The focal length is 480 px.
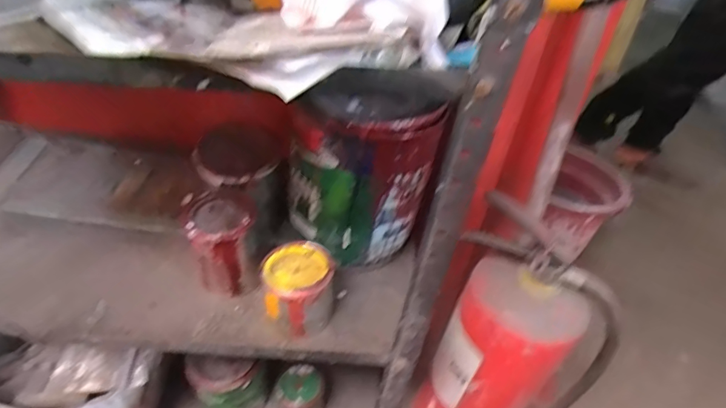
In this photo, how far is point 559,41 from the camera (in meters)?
0.570

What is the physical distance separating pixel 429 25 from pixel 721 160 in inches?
61.26

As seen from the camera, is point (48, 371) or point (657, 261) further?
point (657, 261)

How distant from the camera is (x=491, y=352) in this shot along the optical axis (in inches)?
20.59

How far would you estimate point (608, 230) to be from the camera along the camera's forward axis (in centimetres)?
127.4

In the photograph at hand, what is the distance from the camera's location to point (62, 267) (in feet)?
1.893

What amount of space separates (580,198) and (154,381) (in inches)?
38.35

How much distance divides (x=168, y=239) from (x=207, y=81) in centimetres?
35.4

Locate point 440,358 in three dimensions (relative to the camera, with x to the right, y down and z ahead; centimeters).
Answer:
(10.0, 19.9, 62.1)

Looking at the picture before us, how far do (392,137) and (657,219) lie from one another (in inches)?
46.54

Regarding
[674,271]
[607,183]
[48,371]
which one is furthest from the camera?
[674,271]

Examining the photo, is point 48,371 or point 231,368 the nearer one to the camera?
point 48,371

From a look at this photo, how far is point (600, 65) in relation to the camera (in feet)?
1.950

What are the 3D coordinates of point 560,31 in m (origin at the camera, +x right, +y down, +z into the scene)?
(0.229, -0.200, 0.556)

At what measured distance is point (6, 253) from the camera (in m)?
0.560

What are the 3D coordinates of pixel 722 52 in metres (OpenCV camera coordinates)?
(0.842, -0.356, 1.127)

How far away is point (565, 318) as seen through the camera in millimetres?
500

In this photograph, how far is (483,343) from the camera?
0.526 m

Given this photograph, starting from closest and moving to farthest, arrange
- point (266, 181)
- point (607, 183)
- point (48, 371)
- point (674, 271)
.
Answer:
point (266, 181) < point (48, 371) < point (607, 183) < point (674, 271)

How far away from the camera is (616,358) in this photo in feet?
2.985

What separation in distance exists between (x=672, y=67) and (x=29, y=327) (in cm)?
136.1

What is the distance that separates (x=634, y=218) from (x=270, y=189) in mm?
1147

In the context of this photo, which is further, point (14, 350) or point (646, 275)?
point (646, 275)
